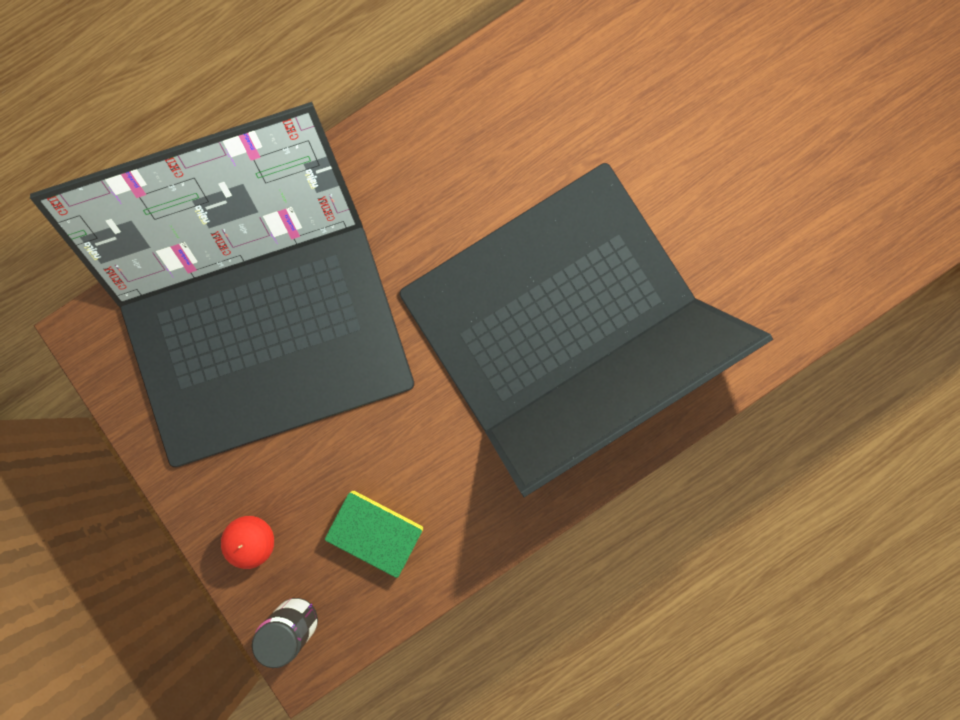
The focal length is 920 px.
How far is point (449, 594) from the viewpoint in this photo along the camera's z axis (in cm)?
127.8

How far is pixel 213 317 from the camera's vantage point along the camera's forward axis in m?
1.28

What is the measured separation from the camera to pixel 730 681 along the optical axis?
1975mm

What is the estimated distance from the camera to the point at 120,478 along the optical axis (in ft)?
6.43

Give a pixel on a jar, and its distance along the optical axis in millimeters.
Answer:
(284, 633), 1133 millimeters

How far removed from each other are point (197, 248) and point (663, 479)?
45.68 inches

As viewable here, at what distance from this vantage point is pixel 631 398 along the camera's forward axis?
3.706ft

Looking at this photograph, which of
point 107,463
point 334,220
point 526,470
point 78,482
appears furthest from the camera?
point 107,463

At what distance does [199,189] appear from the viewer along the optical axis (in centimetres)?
116.3

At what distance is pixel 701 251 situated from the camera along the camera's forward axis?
1300 mm

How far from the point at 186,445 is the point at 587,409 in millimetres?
557

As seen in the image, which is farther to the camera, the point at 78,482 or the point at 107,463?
the point at 107,463

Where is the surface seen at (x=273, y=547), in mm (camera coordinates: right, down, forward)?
(-281, 255, 1253)

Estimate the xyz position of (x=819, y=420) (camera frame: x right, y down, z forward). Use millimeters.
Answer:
(739, 132, 2002)

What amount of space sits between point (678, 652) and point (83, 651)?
1.19 m

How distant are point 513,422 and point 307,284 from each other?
13.62 inches

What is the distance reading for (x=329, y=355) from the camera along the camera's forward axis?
1282 mm

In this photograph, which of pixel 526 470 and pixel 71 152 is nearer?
pixel 526 470
